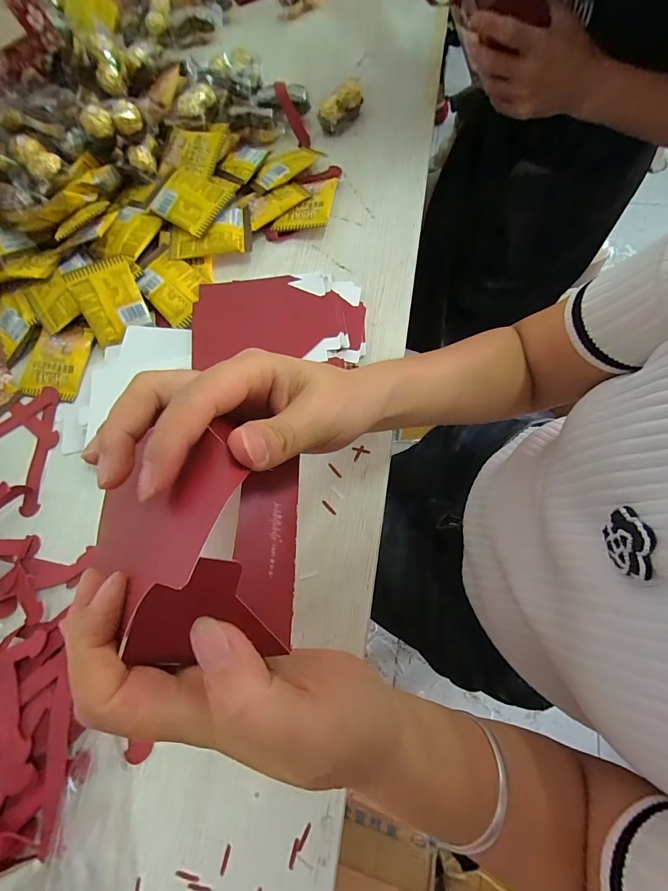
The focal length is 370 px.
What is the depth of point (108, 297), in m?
0.40
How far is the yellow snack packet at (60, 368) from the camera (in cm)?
41.1
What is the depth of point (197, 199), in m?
0.42
